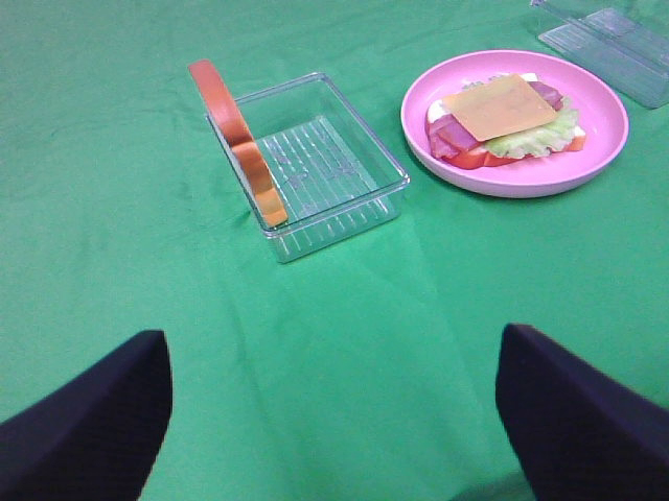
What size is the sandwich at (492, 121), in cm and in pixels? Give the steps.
Real span ≈ 14.0 cm
Edge pixels: (427, 134), (571, 106)
Span in pixels = √((571 - 427)² + (134 - 106)²) = 147 px
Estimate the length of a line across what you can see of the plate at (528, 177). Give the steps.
Real span ≈ 20.7 cm
Edge pixels: (402, 109), (627, 138)
Span in pixels = √((627 - 402)² + (138 - 109)²) = 227 px
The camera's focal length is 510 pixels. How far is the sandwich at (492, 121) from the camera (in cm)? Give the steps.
Distance from the camera = focal length · real span / span in pixels = 510 · 14.0 / 147 = 48.6 cm
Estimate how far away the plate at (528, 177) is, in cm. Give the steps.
Distance from the camera = focal length · real span / span in pixels = 510 · 20.7 / 227 = 46.5 cm
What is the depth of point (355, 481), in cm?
33.0
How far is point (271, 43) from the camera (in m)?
0.685
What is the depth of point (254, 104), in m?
0.540
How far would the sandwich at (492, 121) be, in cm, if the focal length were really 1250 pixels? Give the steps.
Distance from the camera = focal length · real span / span in pixels = 1250 · 14.0 / 147 = 119.0 cm
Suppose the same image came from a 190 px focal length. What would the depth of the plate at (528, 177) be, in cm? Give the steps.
Distance from the camera = focal length · real span / span in pixels = 190 · 20.7 / 227 = 17.3 cm
